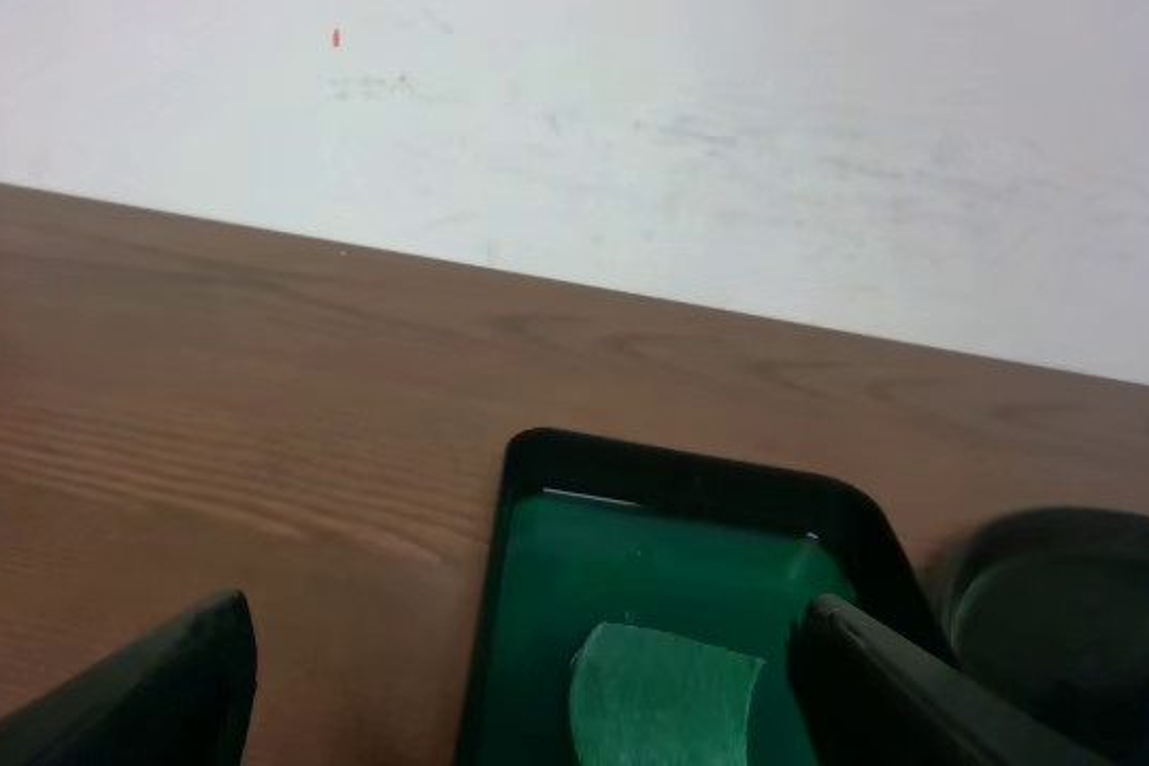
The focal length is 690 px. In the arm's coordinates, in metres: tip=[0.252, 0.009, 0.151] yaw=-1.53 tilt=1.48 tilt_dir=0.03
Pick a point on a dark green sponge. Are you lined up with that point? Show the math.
Dark green sponge: at (660, 688)
Spot straight below the gripper: below the picture
Error right in the picture ≈ 0.071 m
Error up in the picture ≈ 0.090 m
Picture right, in the arm's axes = (cos(yaw), sin(yaw)) = (cos(-1.53), sin(-1.53)) = (0.041, -0.999)
Picture up, in the arm's axes = (-sin(yaw), cos(yaw)) = (0.999, 0.041)
Move = error right × picture right + error up × picture up = 0.071 × (0.041, -0.999) + 0.090 × (0.999, 0.041) = (0.093, -0.067) m
New position = tip + move = (0.252, 0.009) + (0.093, -0.067) = (0.345, -0.058) m
Length of the move = √(0.093² + (-0.067)²) = 0.115 m
Lined up (within 0.02 m)? 0.115 ≥ 0.02, so no
